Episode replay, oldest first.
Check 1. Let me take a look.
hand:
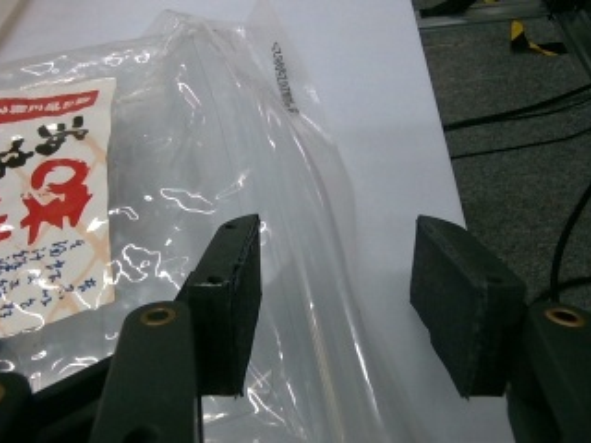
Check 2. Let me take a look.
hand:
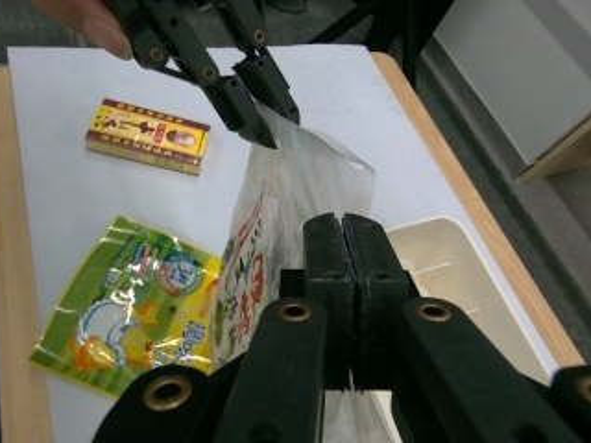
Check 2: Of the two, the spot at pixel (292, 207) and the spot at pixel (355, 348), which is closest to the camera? Measured from the camera, the closer of the spot at pixel (292, 207) and the spot at pixel (355, 348) is the spot at pixel (355, 348).
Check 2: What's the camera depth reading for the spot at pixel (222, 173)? The camera is separated from the spot at pixel (222, 173) by 18.4 inches.
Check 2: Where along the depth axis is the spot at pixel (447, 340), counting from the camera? The depth of the spot at pixel (447, 340) is 2.5 inches.
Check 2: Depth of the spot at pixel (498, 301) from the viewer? Looking through the camera, the spot at pixel (498, 301) is about 14.5 inches away.
